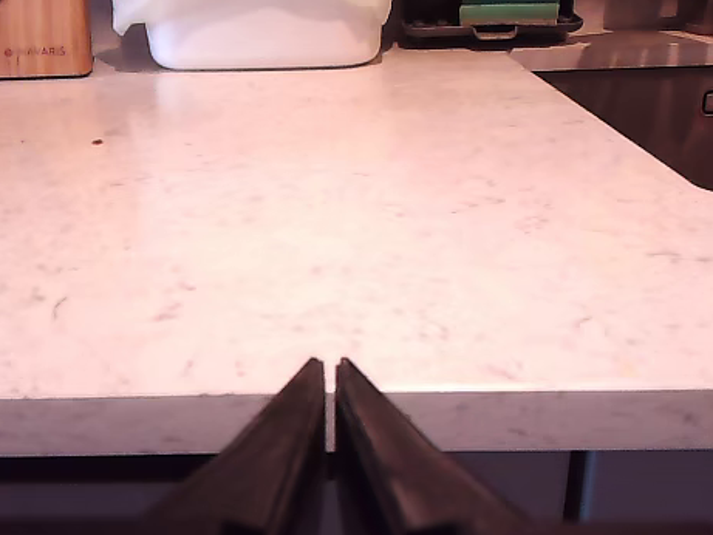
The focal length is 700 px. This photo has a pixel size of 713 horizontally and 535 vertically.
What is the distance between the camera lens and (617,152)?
37.8 centimetres

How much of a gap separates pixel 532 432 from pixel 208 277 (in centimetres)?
11.9

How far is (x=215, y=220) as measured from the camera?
0.30 m

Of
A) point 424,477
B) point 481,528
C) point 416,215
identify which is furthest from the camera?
point 416,215

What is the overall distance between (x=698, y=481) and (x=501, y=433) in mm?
56

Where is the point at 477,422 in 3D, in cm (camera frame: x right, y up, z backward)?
(3.2, -4.1, -19.2)

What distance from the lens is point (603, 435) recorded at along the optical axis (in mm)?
195

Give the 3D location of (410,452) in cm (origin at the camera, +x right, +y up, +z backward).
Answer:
(0.7, -2.5, -9.6)

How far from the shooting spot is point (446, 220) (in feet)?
0.96

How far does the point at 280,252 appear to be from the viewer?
26.5 cm

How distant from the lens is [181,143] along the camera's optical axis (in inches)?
16.27

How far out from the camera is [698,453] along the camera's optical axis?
0.655ft

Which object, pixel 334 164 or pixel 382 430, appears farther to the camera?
pixel 334 164

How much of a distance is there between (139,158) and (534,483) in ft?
0.91

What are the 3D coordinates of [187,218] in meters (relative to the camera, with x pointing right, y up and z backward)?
(-0.072, 0.021, -0.298)

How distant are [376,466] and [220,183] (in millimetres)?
268

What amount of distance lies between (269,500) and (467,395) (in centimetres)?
11.3

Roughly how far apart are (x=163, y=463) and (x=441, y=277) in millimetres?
110

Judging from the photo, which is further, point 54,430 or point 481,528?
point 54,430

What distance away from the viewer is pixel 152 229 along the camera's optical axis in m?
0.29

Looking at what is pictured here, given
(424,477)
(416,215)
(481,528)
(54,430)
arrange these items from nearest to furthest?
(481,528) < (424,477) < (54,430) < (416,215)

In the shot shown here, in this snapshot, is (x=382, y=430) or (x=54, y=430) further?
(x=54, y=430)

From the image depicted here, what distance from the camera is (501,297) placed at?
233mm
